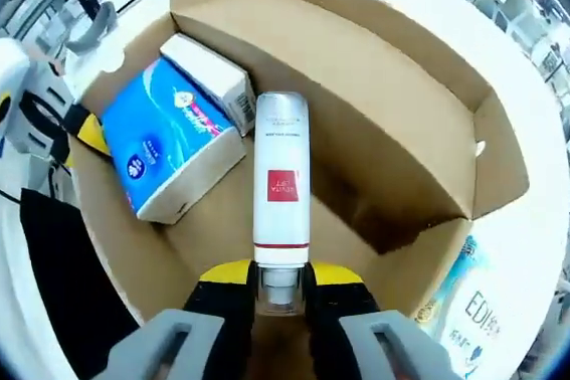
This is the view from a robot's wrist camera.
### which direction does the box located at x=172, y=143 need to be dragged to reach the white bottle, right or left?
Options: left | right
right

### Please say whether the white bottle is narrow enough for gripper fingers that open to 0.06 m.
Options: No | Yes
Yes

